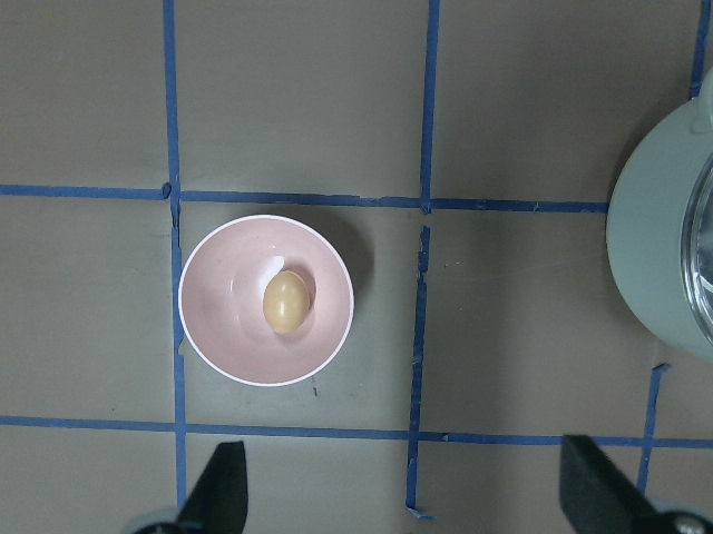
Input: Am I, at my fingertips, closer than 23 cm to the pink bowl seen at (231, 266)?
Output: no
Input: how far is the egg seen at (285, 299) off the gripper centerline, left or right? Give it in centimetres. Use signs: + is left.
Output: +8.0
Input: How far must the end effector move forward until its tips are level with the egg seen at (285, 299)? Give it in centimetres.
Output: 31.2
